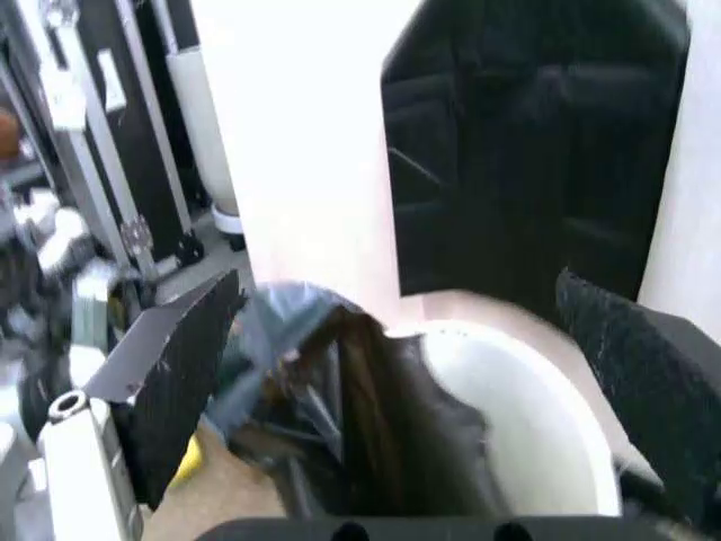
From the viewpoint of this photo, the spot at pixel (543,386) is 35.3 centimetres away.
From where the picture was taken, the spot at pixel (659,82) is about 31.5 centimetres away.
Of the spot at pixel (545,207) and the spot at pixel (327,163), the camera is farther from the spot at pixel (327,163).
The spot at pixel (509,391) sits 38.7 centimetres from the camera.
